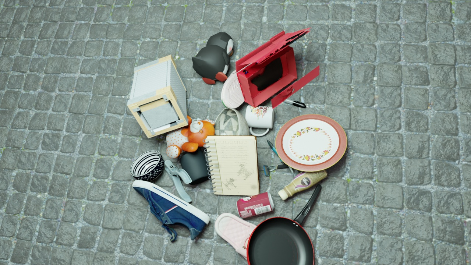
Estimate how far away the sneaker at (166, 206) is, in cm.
112.2
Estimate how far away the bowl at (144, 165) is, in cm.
118.6
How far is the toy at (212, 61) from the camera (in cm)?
123.8
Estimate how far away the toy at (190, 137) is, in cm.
113.9
